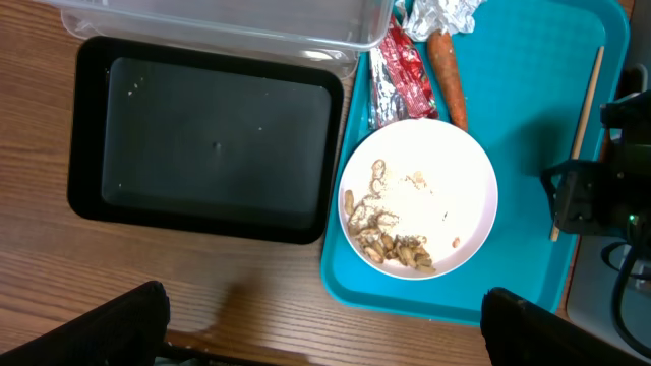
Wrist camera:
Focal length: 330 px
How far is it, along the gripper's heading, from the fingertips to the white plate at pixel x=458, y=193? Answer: 27.9 centimetres
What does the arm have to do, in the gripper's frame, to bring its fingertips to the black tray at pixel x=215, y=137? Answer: 12.7 centimetres left, 4.6 centimetres down and 29.1 centimetres forward
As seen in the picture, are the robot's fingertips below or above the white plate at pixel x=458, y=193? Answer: Below
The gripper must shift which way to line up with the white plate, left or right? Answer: Right
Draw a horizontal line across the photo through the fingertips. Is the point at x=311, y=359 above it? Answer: No
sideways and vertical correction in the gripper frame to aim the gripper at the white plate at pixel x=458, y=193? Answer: 15.7 centimetres right and 11.2 centimetres down
